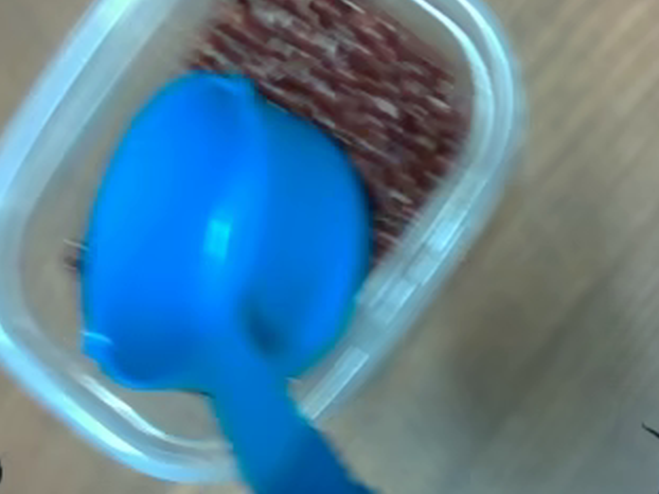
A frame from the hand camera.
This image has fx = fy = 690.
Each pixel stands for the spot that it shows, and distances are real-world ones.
distance from the point at 624,219 to the point at 30,410 is roughly 23.7 centimetres
From the viewpoint of this photo, the point at 335,295 is 18.1 centimetres away.
Taking depth into account, the point at 598,18 and the point at 564,104 are 3.3 centimetres apart.
distance from the point at 530,365 to the point at 104,174 is roughly 16.2 centimetres
The estimated depth of the point at 30,410 from the camera is 27.2 centimetres.
